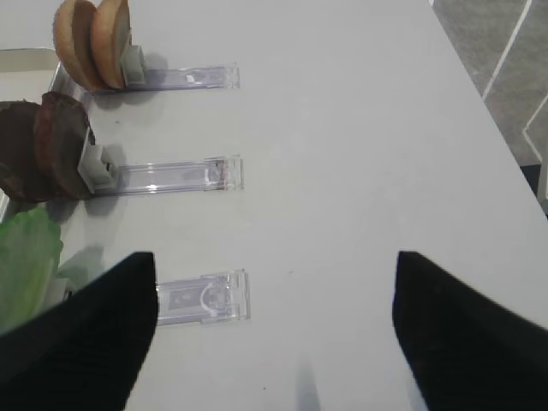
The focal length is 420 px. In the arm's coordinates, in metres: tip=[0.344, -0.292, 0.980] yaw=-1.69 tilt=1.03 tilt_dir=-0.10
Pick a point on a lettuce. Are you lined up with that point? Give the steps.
Lettuce: at (26, 257)
Spot straight below the gripper: below the picture
Gap right in the picture ≈ -0.165 m
Gap up in the picture ≈ 0.079 m
Picture right, in the arm's axes = (cos(yaw), sin(yaw)) = (cos(-1.69), sin(-1.69)) = (-0.119, -0.993)
Picture up, in the arm's axes = (-sin(yaw), cos(yaw)) = (0.993, -0.119)
Move = gap right × picture right + gap up × picture up = -0.165 × (-0.119, -0.993) + 0.079 × (0.993, -0.119) = (0.098, 0.154) m
Target = tip + move = (0.344, -0.292) + (0.098, 0.154) = (0.442, -0.138) m
Length of the move = √(0.098² + 0.154²) = 0.183 m
Lined up (within 0.02 m)? 0.183 ≥ 0.02, so no
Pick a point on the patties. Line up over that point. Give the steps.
Patties: at (47, 149)
Spot straight below the gripper: below the picture
Gap right in the picture ≈ -0.174 m
Gap up in the picture ≈ 0.165 m
Picture right, in the arm's axes = (cos(yaw), sin(yaw)) = (cos(-1.69), sin(-1.69)) = (-0.119, -0.993)
Picture up, in the arm's axes = (-sin(yaw), cos(yaw)) = (0.993, -0.119)
Move = gap right × picture right + gap up × picture up = -0.174 × (-0.119, -0.993) + 0.165 × (0.993, -0.119) = (0.185, 0.153) m
Target = tip + move = (0.344, -0.292) + (0.185, 0.153) = (0.529, -0.139) m
Length of the move = √(0.185² + 0.153²) = 0.240 m
Lined up already (within 0.02 m)? 0.240 ≥ 0.02, so no
